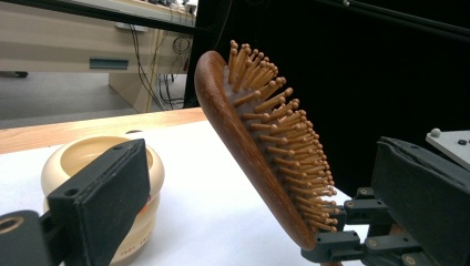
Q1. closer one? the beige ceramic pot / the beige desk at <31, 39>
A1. The beige ceramic pot.

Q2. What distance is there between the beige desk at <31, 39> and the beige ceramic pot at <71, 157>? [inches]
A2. Around 49.6 inches.

